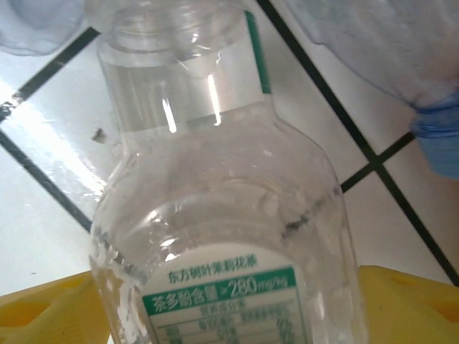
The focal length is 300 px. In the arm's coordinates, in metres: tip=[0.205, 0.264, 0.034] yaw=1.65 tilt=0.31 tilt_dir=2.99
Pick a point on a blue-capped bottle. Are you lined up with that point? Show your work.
Blue-capped bottle: pixel (441, 132)
Where the gripper would land: (235, 283)
Gap right in the picture: about 0.077 m
Gap up in the picture: about 0.045 m
Picture right, in the arm's axes = (cos(yaw), sin(yaw)) = (cos(1.65), sin(1.65)) = (-0.079, 0.997)
Picture up, in the arm's axes = (-sin(yaw), cos(yaw)) = (-0.997, -0.079)
Move = gap right * picture right + gap up * picture up = 0.077 * (-0.079, 0.997) + 0.045 * (-0.997, -0.079) = (-0.051, 0.073) m
New position = tip + move = (0.205, 0.264) + (-0.051, 0.073) = (0.154, 0.337) m
Length of the move = sqrt((-0.051)^2 + 0.073^2) = 0.089 m
Lined up (within 0.02 m)? 0.089 >= 0.02, so no
